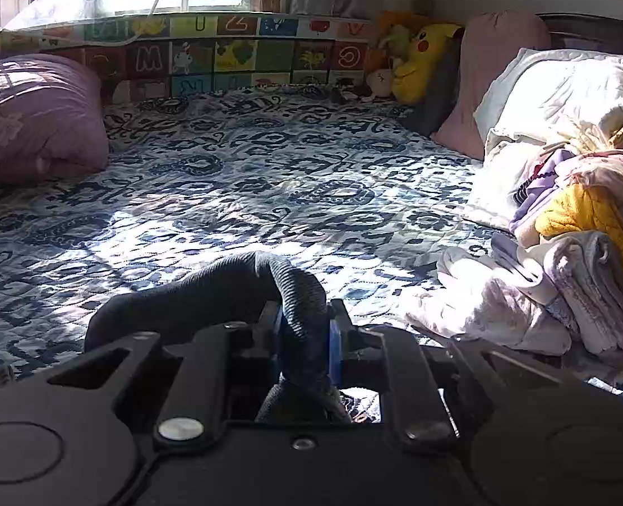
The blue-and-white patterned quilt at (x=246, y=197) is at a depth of nine hundred fifty-four millimetres.
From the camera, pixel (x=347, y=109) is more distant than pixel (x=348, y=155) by three hundred eighty-two millimetres.
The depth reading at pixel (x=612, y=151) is six hundred thirteen millimetres.
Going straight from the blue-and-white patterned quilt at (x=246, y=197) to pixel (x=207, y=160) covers two hundred eighty-four millimetres.
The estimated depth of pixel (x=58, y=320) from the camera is five hundred sixty millimetres.
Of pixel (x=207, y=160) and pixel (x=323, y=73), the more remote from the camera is pixel (x=323, y=73).
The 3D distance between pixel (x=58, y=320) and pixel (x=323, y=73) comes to one thousand five hundred twenty-nine millimetres.
